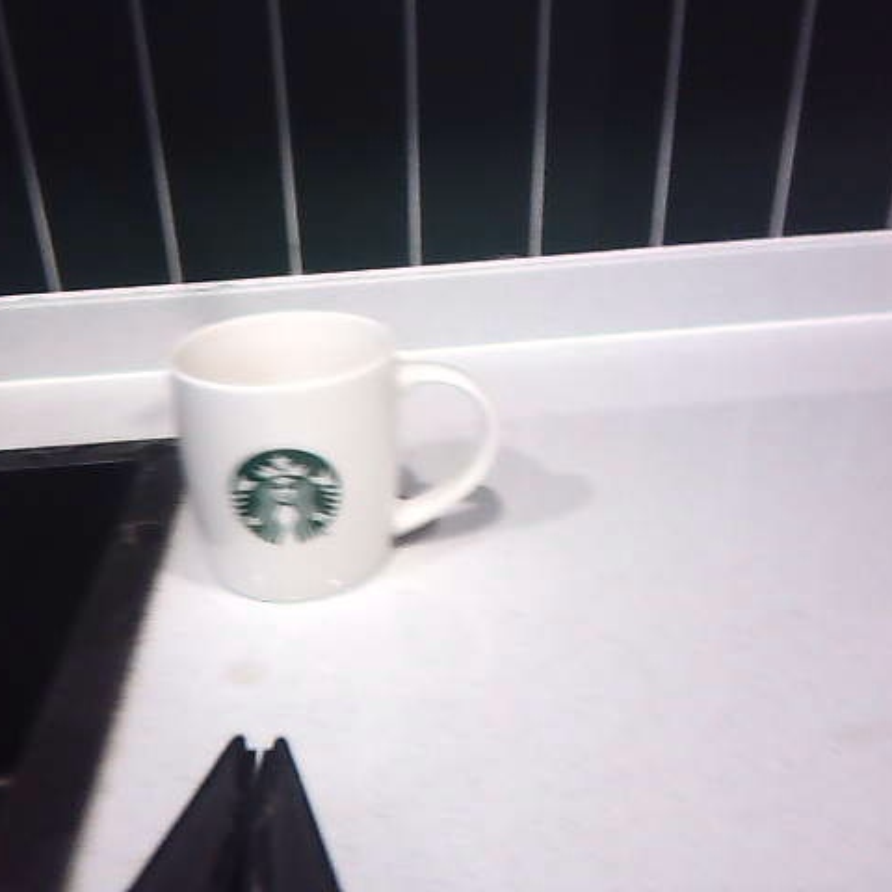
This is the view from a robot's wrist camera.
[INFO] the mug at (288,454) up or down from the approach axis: down
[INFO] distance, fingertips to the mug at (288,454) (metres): 0.198
